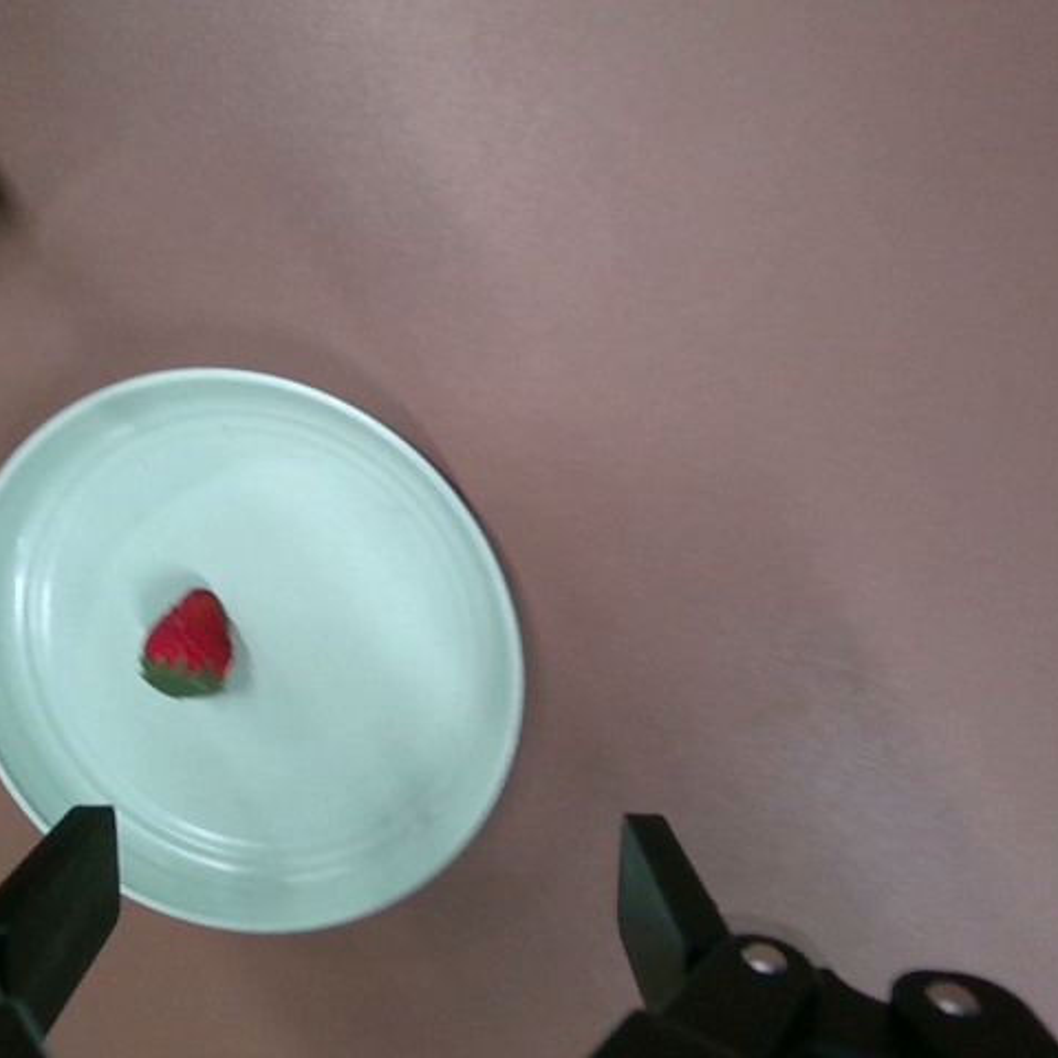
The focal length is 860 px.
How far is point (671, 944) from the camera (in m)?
0.12
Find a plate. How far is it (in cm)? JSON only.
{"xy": [373, 549], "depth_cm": 29.5}
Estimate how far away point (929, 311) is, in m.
0.26
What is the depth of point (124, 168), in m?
0.29
